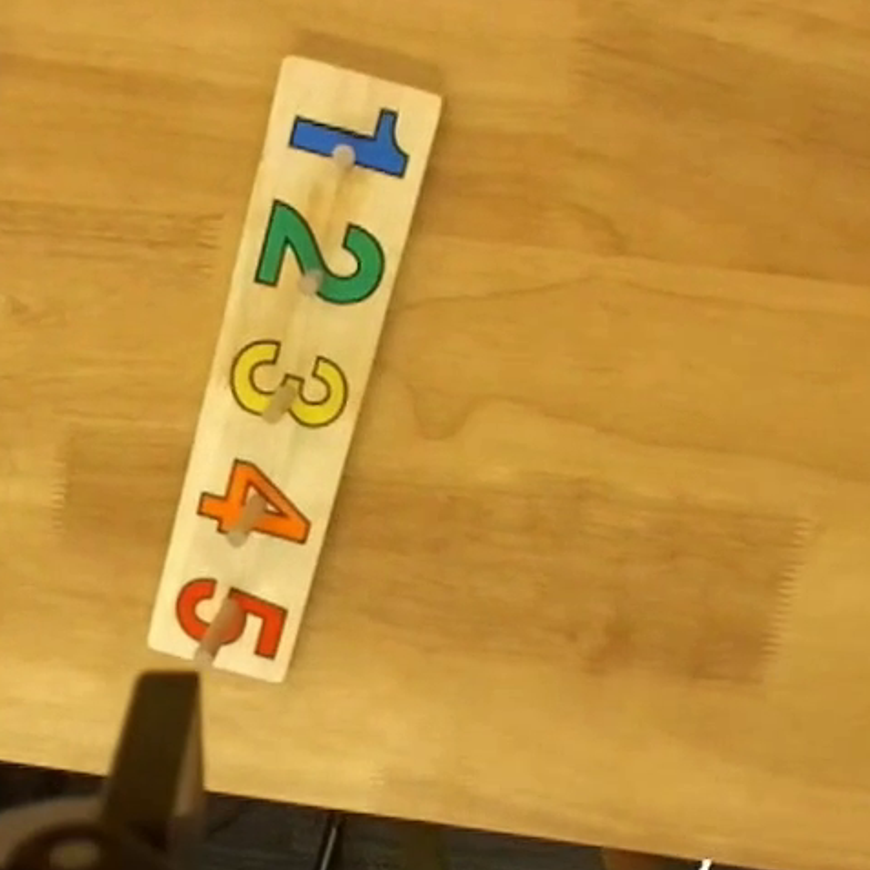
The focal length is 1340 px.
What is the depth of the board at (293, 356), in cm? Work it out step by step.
True span: about 22.0 cm
Endpoints: (216, 667), (364, 74)
Span in the image = sqrt((364 - 216)^2 + (667 - 74)^2) = 611 px
Distance = focal length * true span / span in the image = 1340 * 22.0 / 611 = 48.2 cm
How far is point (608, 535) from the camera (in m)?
0.484
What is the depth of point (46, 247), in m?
0.472
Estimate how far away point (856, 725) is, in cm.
49.7
